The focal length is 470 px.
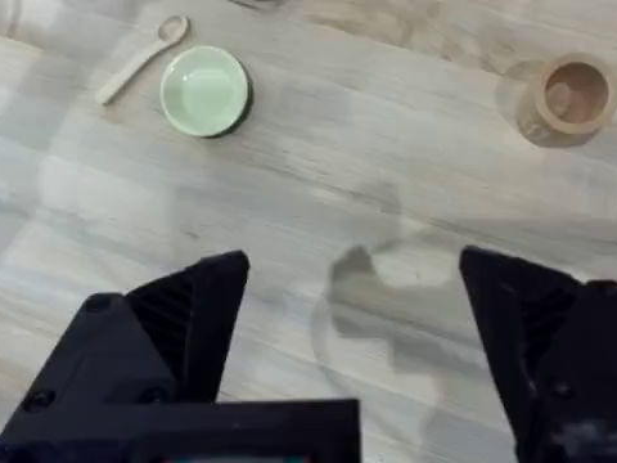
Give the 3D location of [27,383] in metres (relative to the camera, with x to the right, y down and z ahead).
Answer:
(-0.261, 0.142, 0.466)

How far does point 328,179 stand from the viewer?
40.9 cm

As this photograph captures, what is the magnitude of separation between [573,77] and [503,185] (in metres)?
0.10

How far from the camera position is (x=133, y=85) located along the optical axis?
17.47 inches

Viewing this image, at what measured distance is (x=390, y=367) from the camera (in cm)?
40.0

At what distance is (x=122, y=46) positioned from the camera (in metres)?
0.45

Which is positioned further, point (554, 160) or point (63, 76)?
point (63, 76)

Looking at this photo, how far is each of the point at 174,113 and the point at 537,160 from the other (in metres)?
0.32

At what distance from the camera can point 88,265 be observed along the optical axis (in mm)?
453

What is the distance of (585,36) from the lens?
0.37m

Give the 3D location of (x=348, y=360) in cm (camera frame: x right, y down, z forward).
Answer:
(3.5, 11.2, 40.6)

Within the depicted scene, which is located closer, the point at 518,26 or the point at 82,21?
the point at 518,26

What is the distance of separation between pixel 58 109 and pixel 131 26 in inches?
4.09

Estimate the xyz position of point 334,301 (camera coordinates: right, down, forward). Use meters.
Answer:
(0.023, 0.061, 0.408)

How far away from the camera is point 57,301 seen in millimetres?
459

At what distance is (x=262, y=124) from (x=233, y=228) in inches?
3.78

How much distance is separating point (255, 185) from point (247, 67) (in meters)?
0.11

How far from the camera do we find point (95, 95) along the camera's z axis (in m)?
0.45

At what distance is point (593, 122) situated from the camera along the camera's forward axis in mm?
315

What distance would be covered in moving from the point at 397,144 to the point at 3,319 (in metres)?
0.40

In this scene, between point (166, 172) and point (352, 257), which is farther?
point (166, 172)
